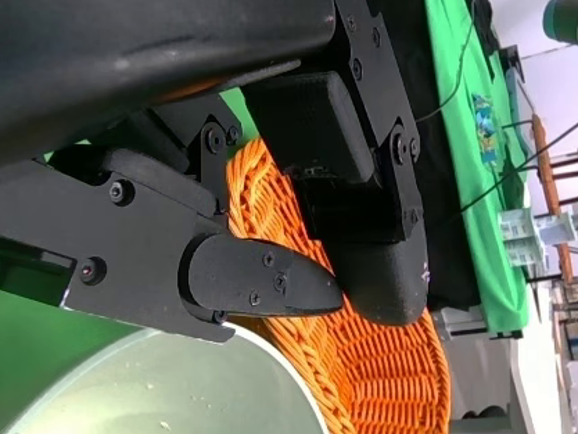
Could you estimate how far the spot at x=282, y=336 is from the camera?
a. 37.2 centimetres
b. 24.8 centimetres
b
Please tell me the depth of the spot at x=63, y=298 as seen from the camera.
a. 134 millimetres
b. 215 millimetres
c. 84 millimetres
c
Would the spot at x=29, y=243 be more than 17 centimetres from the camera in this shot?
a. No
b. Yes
a
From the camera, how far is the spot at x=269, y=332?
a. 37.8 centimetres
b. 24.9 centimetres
b
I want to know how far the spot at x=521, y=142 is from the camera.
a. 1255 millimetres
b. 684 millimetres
a
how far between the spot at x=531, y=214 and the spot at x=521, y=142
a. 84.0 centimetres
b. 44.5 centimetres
b
